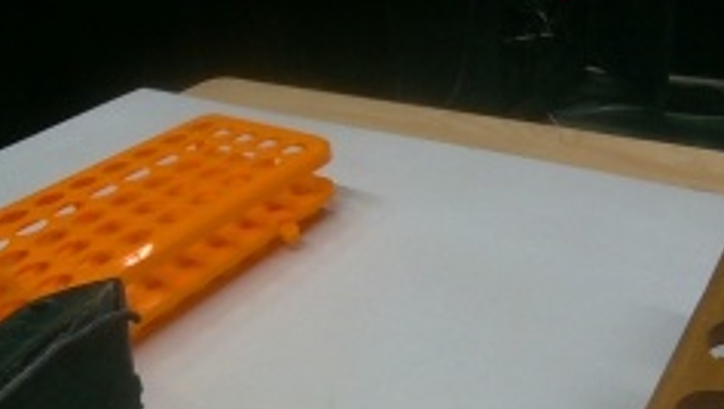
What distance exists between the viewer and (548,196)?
15.99 inches

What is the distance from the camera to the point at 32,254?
13.17 inches

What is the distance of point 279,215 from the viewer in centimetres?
39.1

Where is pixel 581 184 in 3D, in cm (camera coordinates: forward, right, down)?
(41.3, 13.8, -1.2)

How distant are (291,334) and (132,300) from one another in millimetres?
81

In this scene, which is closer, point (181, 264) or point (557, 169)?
point (181, 264)

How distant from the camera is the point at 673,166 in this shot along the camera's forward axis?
45.7 centimetres

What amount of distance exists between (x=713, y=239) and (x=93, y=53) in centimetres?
112.0

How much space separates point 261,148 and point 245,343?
0.450ft

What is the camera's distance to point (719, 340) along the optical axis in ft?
0.554

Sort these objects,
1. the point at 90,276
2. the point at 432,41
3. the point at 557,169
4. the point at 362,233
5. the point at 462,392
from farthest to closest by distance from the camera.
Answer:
the point at 432,41 → the point at 557,169 → the point at 362,233 → the point at 90,276 → the point at 462,392

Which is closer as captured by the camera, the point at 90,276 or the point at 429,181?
the point at 90,276

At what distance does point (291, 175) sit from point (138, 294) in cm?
10.7

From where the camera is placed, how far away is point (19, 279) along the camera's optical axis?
316 millimetres

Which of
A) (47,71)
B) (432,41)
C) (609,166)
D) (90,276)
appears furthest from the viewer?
(432,41)

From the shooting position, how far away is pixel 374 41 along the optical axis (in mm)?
1675

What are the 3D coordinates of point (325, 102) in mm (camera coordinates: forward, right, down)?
(666, -35, -99)

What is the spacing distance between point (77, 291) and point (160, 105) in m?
0.615

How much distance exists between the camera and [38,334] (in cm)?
7.2

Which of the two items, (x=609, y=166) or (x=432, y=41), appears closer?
(x=609, y=166)

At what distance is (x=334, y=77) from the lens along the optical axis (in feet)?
5.768

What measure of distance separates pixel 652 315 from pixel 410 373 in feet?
0.378

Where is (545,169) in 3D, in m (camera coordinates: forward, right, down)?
(0.438, 0.121, -0.023)
